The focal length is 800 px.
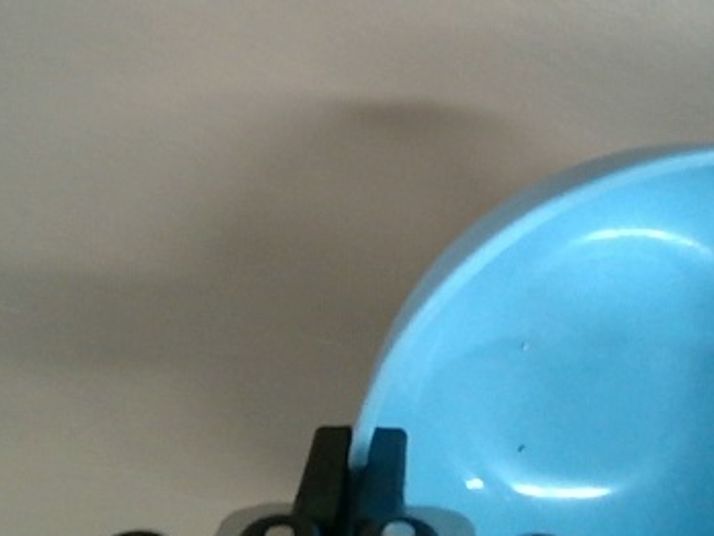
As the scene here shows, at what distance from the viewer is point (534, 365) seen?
0.18 metres

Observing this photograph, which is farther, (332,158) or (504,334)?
(332,158)

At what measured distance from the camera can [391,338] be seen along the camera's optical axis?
146mm

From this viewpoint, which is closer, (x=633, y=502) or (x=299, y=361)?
(x=633, y=502)

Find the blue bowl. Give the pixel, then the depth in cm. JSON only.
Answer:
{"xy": [708, 385], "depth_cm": 18.4}

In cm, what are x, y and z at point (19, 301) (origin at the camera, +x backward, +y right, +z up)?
(-23.7, -9.7, -0.9)

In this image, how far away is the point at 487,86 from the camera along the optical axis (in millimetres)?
221

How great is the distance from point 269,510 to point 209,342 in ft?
0.38

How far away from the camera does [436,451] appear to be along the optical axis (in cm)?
18.6

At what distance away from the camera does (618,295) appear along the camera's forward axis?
179 millimetres

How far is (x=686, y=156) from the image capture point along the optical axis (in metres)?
0.13

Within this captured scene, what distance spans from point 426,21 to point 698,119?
8.7 cm

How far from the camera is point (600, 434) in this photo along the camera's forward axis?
0.19m

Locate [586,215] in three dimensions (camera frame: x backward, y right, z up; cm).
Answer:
(-16.9, 5.0, 1.1)

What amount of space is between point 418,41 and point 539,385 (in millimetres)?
98

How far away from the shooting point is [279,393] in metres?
0.25

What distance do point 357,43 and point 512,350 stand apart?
94mm

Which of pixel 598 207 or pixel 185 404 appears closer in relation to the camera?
pixel 598 207
